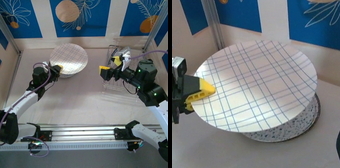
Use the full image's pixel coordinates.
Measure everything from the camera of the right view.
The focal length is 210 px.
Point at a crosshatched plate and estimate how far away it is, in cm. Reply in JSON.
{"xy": [264, 84], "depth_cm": 40.5}
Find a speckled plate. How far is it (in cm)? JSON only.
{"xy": [297, 128], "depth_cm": 55.6}
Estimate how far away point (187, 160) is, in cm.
57.4
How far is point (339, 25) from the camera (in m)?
0.593
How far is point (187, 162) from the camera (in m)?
0.567
